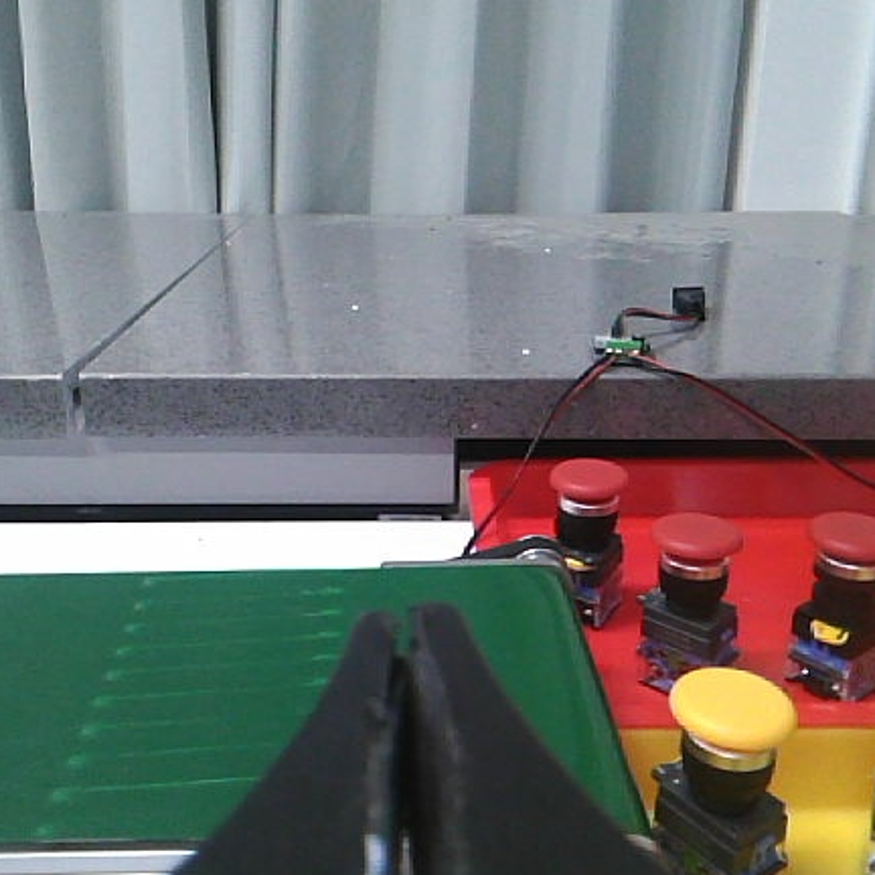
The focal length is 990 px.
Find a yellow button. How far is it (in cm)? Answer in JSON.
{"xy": [730, 709], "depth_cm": 31.1}
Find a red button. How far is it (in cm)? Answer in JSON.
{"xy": [851, 537], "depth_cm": 41.6}
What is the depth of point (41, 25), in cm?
113.0
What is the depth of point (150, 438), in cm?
59.8
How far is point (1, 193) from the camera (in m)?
1.20
